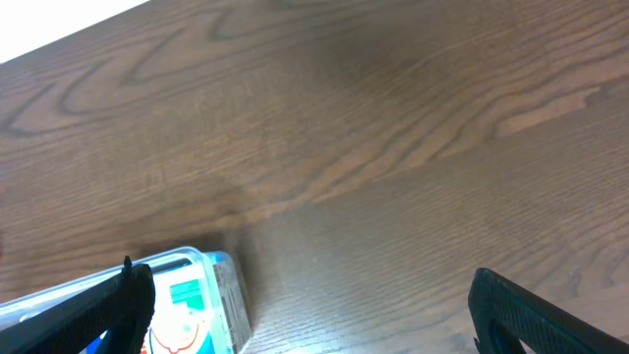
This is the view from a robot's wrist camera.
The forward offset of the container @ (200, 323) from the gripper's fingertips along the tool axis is 16.0 centimetres.
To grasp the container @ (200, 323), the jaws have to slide left.
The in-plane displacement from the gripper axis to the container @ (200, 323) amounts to 11.6 centimetres left and 20.1 centimetres down.
